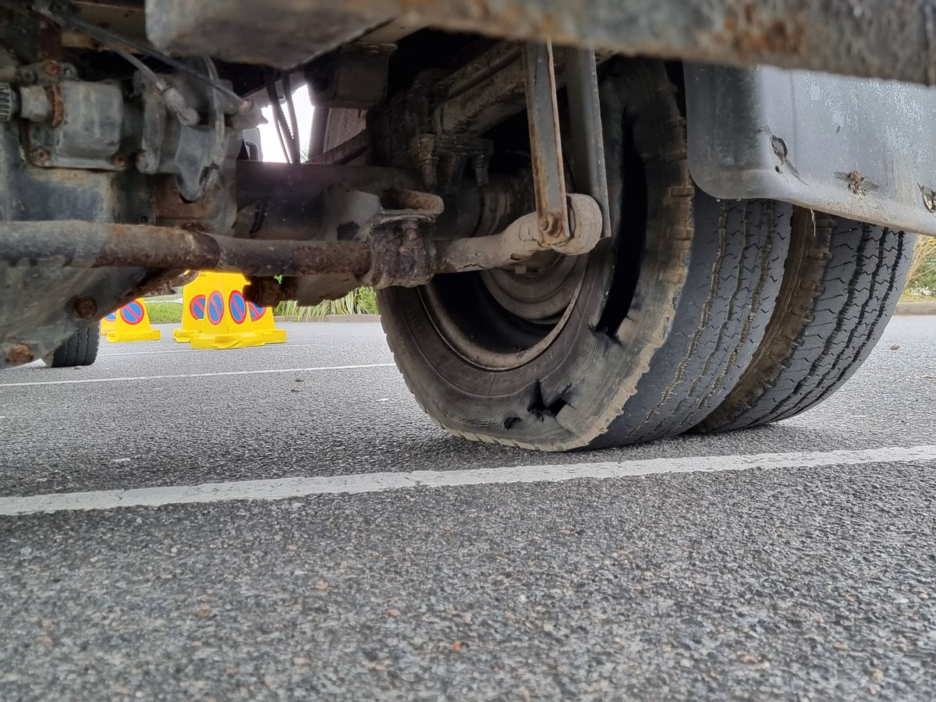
At its longest, the dual rear wheel measures roughly 0.94 m.
Looking at the metal rod @ (546, 141) and the wheel rim, the one further back is the wheel rim.
Width-wise, the metal rod @ (546, 141) comes in at 0.05 m.
